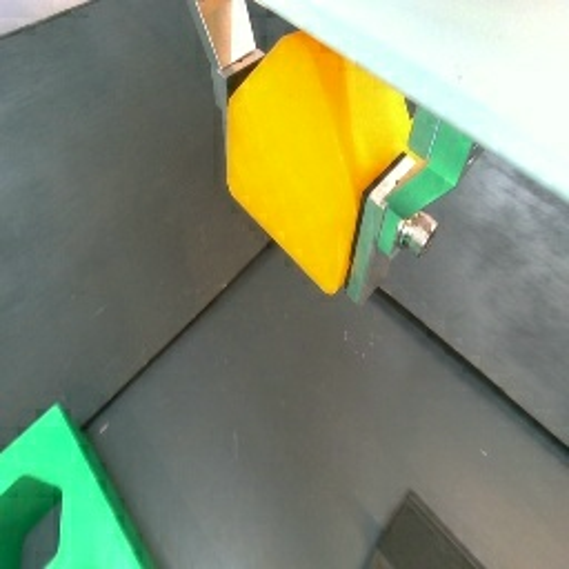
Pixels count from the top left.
estimated depth of the surface at [198, 167] (metres):
0.323
estimated depth of the surface at [481, 378] (metres):
0.309
estimated depth of the surface at [143, 518] (metres):
0.251
estimated depth of the surface at [112, 112] (metres):
0.281
estimated depth of the surface at [563, 405] (metres):
0.275
estimated depth of the surface at [387, 550] (metres):
0.236
the surface at [563, 405] distance from the surface at [481, 378] (metres):
0.058
